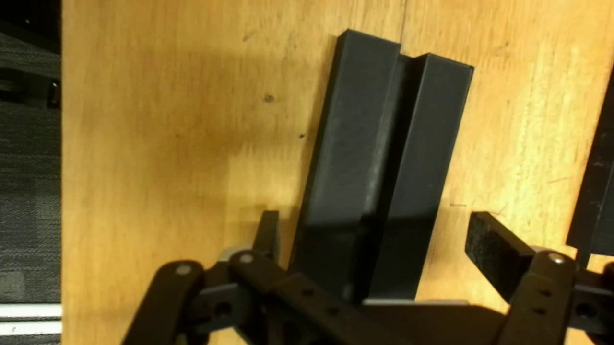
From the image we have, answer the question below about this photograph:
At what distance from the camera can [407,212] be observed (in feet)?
0.543

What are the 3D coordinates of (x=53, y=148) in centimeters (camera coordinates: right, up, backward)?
(-67.2, 6.8, -92.7)

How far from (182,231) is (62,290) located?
0.057 meters

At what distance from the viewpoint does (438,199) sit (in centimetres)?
16.9

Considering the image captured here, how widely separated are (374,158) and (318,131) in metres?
0.029

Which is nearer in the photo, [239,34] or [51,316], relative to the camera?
[239,34]

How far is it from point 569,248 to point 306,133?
17.4 cm

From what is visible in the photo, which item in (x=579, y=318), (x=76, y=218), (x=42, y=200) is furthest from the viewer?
(x=42, y=200)

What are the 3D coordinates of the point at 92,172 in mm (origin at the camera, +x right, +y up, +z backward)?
(-91, 1, -149)

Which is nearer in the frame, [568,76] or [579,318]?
[579,318]

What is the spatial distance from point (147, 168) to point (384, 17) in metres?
0.128

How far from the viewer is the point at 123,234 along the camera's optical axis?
0.508 feet

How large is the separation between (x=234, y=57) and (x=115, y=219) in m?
0.088

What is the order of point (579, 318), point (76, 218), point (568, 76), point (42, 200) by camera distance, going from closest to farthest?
point (579, 318) → point (76, 218) → point (568, 76) → point (42, 200)

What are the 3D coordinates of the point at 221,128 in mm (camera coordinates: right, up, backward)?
(-39, 20, -157)

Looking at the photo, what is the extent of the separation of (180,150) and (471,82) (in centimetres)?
14.6

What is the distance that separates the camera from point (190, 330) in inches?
3.28

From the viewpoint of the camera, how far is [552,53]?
0.187 metres

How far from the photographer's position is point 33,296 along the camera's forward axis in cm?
97.1

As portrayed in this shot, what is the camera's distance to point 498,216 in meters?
0.196

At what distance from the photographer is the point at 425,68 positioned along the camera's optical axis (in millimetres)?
157

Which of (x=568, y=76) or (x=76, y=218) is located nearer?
(x=76, y=218)

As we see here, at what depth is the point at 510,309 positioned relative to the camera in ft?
0.268
